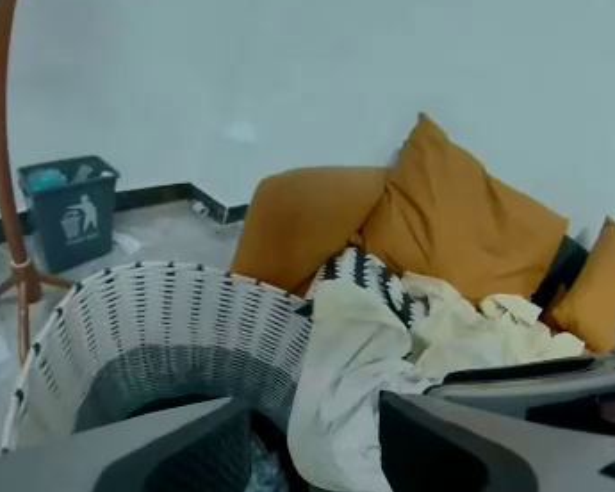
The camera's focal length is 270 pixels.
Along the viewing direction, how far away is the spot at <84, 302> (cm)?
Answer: around 23.9 centimetres
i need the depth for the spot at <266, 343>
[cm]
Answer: around 36.3 centimetres
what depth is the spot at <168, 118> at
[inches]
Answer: around 35.3 inches
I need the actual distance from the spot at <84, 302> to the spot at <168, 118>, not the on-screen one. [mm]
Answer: around 891 millimetres
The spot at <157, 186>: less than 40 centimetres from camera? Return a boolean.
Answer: false
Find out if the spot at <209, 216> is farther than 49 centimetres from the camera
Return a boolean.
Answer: true
